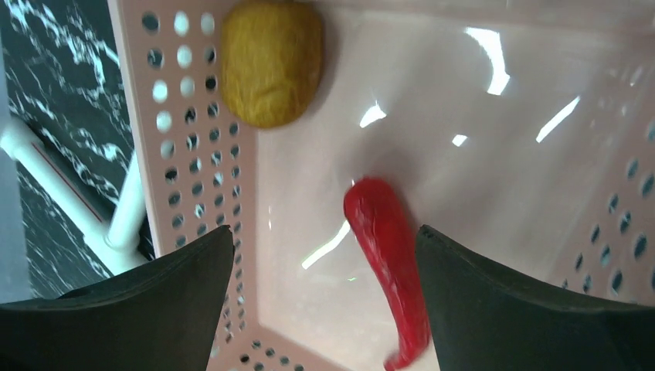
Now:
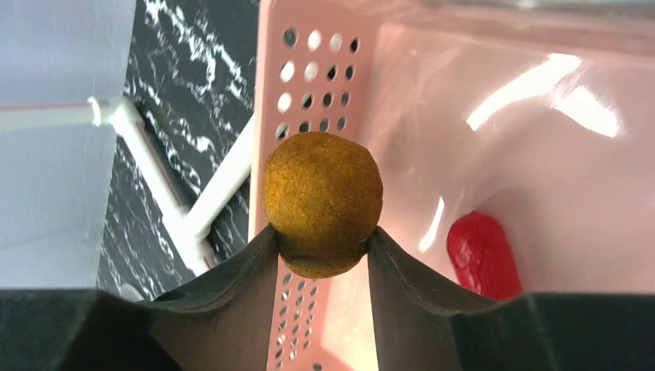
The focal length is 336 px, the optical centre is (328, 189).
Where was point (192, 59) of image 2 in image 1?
[76, 61]
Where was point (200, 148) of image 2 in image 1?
[109, 157]
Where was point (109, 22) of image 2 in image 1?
out of view
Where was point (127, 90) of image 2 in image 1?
[13, 109]
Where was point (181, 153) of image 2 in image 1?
[91, 166]
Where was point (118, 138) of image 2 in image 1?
[17, 164]
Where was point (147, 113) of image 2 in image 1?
[43, 130]
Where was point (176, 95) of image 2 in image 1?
[69, 104]
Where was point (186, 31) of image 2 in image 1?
[61, 31]
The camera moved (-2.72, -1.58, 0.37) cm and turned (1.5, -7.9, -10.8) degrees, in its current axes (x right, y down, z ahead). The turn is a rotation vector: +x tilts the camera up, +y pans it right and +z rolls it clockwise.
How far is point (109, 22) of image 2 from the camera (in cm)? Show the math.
Match in image 1: out of view, so can't triangulate
Estimated depth ≈ 38.4 cm
